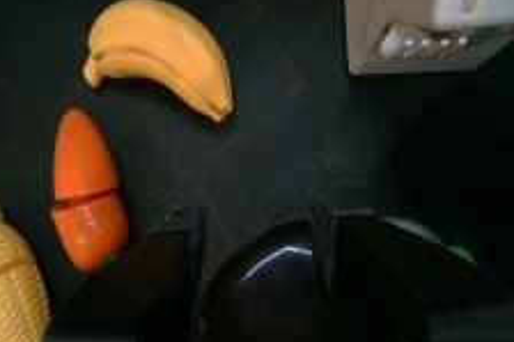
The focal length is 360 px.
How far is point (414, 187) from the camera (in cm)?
19.8
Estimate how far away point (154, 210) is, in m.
0.21
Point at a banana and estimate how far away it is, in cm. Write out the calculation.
Location: (161, 42)
Endpoints: (90, 33), (229, 72)
Apparent size = √((229 - 90)² + (72 - 33)²) = 144 px
Actual size ≈ 8.1 cm
Distance from the camera = focal length · actual size / apparent size = 360 · 8.1 / 144 = 20.2 cm
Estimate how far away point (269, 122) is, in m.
0.21
